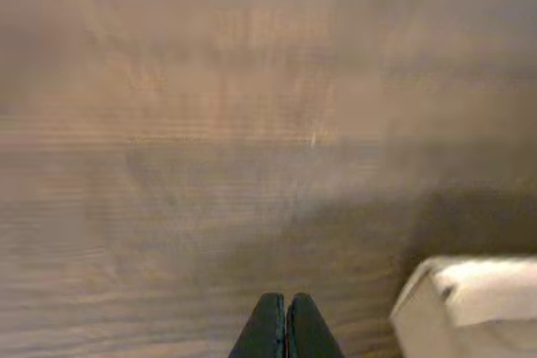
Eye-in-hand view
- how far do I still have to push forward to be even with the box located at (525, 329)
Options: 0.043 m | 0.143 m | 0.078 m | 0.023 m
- 0.078 m
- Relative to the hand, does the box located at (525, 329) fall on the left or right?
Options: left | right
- right
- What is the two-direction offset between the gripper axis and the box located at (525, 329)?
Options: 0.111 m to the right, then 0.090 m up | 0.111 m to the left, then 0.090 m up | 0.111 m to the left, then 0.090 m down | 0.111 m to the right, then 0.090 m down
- 0.111 m to the right, then 0.090 m down
